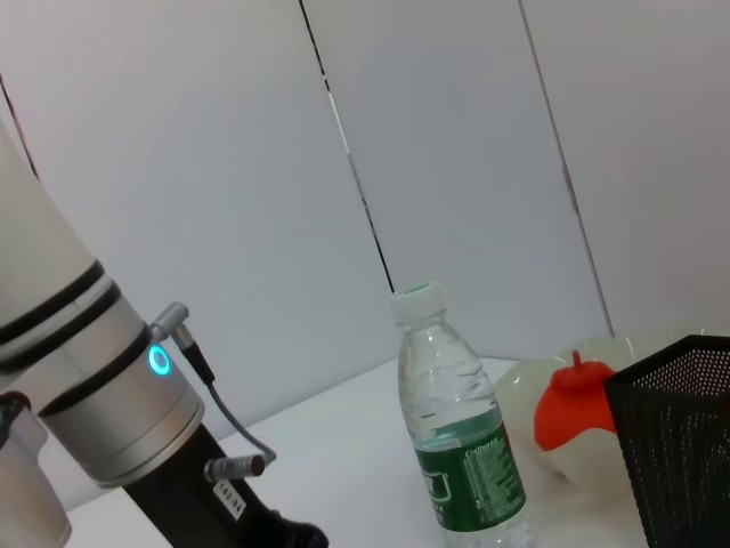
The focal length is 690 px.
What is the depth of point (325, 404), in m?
0.900
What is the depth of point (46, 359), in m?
0.297
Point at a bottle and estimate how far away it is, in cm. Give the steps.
Pixel: (462, 438)
Endpoints: (410, 436), (498, 409)
Span in pixels = sqrt((498 - 410)^2 + (436 - 409)^2) = 92 px
Physical span: about 5.7 cm
Depth = focal length * physical span / span in pixels = 690 * 5.7 / 92 = 42.8 cm
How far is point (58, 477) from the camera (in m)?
0.833
